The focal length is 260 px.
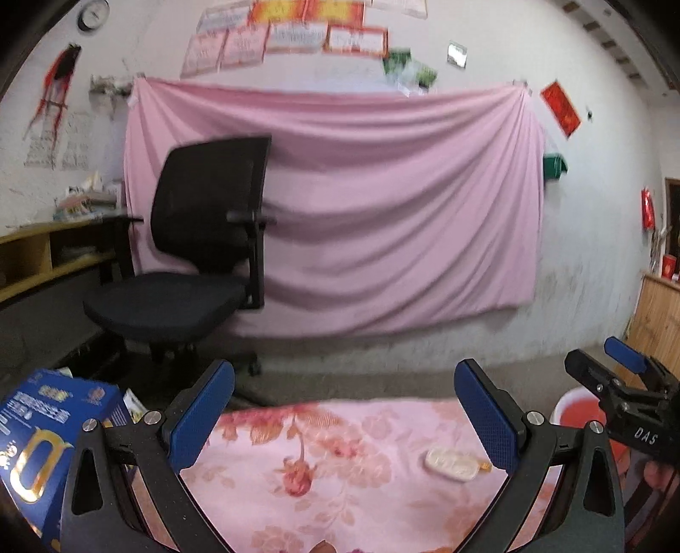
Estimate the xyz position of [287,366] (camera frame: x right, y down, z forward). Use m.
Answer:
(-0.241, 0.348, 1.102)

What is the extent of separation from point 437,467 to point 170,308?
1.806ft

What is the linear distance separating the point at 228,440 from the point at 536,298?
1475 millimetres

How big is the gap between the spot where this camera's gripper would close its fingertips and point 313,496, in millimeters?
137

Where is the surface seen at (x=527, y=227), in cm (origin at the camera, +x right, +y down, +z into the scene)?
(83.6, -26.9, 93.6)

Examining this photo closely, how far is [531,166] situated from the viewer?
86.5 cm

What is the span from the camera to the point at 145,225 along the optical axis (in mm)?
742

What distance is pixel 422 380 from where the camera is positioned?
1.108 metres

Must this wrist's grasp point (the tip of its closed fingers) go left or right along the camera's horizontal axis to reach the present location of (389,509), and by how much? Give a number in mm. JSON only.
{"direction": "right", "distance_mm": 38}

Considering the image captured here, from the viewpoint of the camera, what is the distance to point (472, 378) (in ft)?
0.292

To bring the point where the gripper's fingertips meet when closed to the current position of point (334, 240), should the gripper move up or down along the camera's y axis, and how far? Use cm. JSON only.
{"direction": "up", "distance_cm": 20.3}

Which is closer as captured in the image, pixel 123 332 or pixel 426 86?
pixel 123 332

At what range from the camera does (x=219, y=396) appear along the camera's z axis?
89 millimetres

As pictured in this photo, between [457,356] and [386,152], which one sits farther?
[457,356]

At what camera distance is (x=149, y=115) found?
2.167ft

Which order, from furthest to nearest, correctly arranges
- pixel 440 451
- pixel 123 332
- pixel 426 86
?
pixel 426 86
pixel 123 332
pixel 440 451

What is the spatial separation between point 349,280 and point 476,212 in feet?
1.922

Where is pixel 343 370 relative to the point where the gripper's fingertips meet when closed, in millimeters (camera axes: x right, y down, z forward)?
(7, 336, 998)

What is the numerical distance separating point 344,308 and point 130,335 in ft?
2.395

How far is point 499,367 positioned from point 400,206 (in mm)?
1001

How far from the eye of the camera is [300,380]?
1.063 metres

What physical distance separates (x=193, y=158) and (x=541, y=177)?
1.463 meters

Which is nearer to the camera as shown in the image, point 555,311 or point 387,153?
point 387,153

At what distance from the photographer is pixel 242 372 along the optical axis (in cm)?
106.2

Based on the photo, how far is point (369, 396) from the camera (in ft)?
3.286

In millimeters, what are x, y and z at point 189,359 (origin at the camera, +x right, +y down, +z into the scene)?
(-498, 236, 730)

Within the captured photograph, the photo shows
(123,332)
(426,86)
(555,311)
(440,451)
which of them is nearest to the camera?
(440,451)
